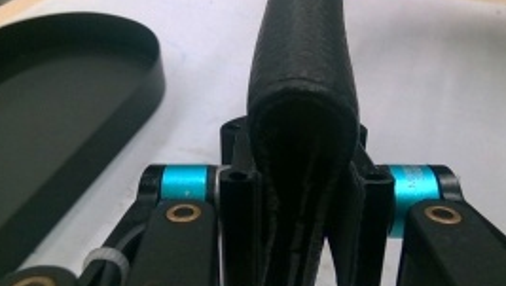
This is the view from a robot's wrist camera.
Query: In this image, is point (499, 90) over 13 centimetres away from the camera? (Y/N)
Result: Y
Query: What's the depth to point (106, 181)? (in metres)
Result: 0.246 metres
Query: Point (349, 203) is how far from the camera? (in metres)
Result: 0.084 metres
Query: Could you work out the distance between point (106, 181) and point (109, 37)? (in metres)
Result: 0.156 metres
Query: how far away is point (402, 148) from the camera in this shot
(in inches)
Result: 10.4 inches
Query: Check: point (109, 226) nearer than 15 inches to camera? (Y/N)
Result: Y
